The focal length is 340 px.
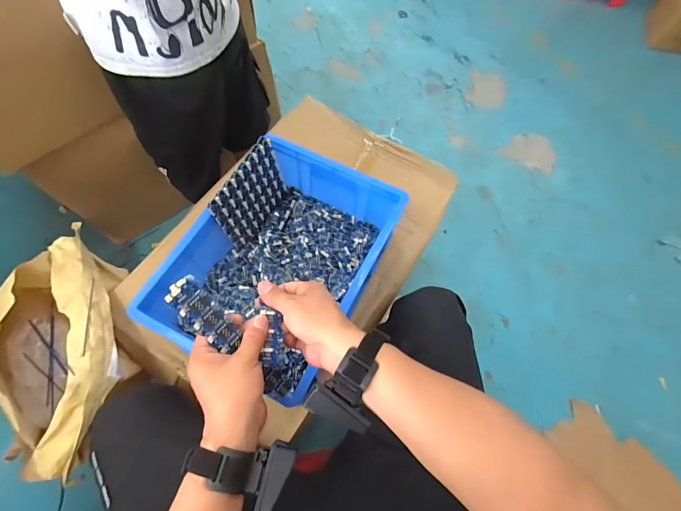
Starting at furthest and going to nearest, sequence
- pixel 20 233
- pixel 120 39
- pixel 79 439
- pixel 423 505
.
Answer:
pixel 20 233 > pixel 120 39 > pixel 79 439 > pixel 423 505

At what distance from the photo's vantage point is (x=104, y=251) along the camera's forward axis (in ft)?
3.83

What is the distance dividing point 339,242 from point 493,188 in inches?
29.62

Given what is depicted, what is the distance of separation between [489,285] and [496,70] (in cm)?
95.1

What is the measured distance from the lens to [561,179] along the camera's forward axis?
130.2cm

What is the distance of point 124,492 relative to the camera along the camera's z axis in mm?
453

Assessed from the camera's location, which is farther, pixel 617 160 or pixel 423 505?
pixel 617 160

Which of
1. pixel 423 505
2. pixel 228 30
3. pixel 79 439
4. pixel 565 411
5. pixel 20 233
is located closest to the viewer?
pixel 423 505

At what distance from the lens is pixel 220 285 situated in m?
0.64

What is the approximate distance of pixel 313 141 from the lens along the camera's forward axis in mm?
831

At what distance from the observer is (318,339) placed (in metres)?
0.37

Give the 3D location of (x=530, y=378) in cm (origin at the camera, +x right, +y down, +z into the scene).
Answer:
(55.6, 36.0, 100.4)

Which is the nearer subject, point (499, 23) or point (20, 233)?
point (20, 233)

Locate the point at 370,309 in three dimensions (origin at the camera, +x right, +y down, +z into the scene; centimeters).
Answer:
(5.8, 10.5, 66.6)

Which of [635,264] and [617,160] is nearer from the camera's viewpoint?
[635,264]

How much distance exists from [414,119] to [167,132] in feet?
3.08

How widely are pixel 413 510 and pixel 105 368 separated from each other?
48.3 centimetres

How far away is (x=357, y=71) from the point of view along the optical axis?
143.4cm

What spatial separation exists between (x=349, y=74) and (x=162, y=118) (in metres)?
0.95

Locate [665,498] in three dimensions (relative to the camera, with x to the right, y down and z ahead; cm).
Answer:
(83.1, 62.2, 87.6)

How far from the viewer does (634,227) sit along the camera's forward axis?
1.15m

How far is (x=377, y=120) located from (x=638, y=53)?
124.1 centimetres

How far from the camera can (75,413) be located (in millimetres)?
498
